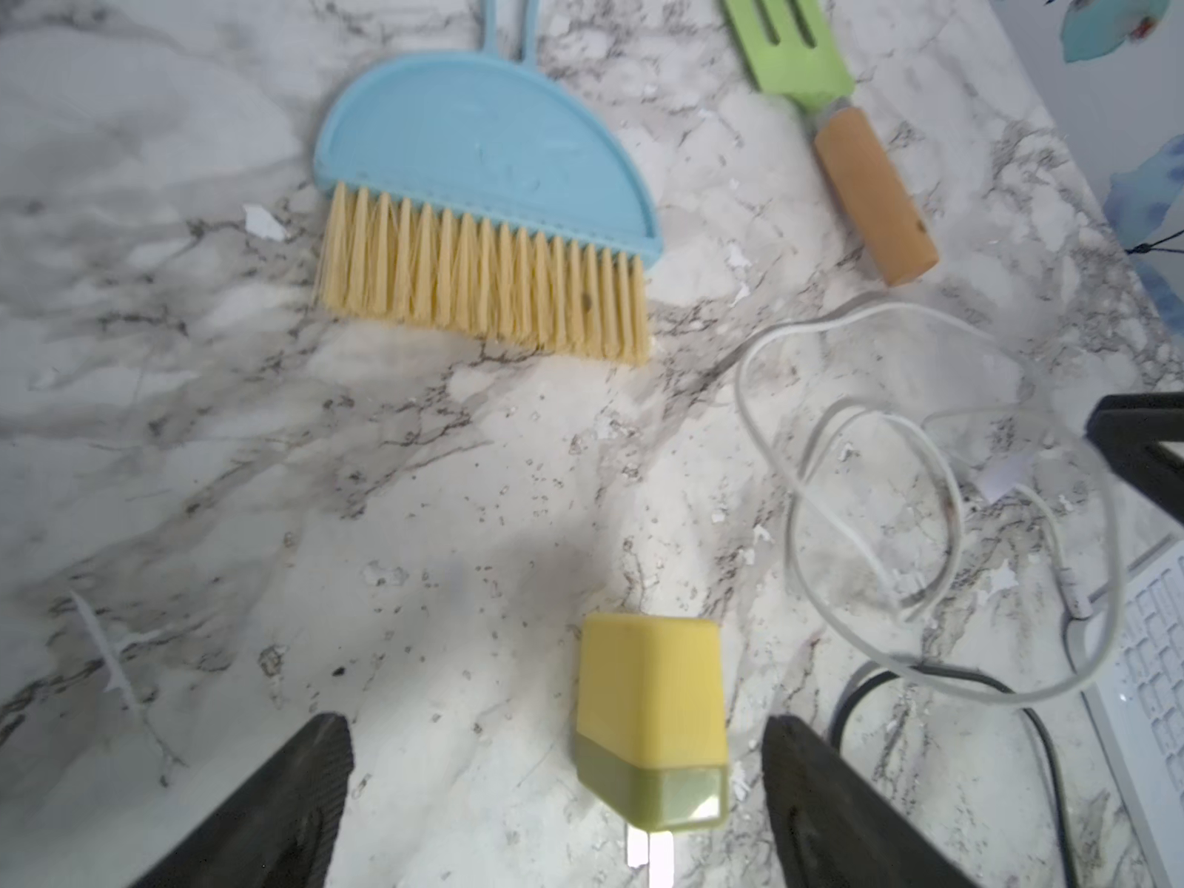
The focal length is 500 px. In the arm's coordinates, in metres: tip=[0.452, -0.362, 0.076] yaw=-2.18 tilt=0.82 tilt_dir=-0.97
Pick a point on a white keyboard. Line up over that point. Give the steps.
White keyboard: at (1139, 701)
Going straight down, the gripper lands at: (482, 690)
Error right in the image ≈ 0.337 m
Error up in the image ≈ -0.021 m
Image right, in the arm's axes = (cos(yaw), sin(yaw)) = (cos(-2.18), sin(-2.18)) = (-0.572, -0.820)
Image up, in the arm's axes = (-sin(yaw), cos(yaw)) = (0.820, -0.572)
Move = error right × image right + error up × image up = 0.337 × (-0.572, -0.820) + (-0.021) × (0.820, -0.572) = (-0.210, -0.264) m
New position = tip + move = (0.452, -0.362) + (-0.210, -0.264) = (0.242, -0.626) m
Distance to move = √((-0.210)² + (-0.264)²) = 0.337 m
Lined up already (within 0.02 m)? 0.337 ≥ 0.02, so no
